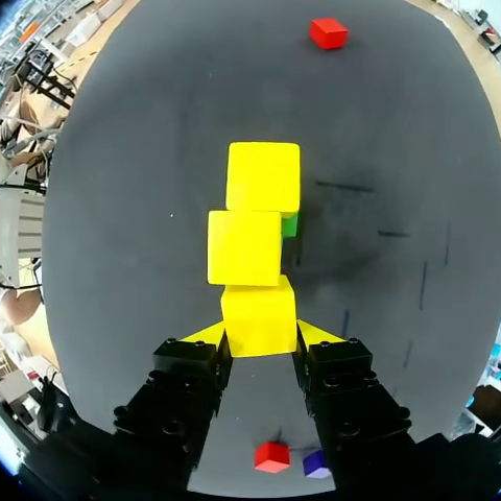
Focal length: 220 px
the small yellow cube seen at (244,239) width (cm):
3
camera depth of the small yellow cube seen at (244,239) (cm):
9
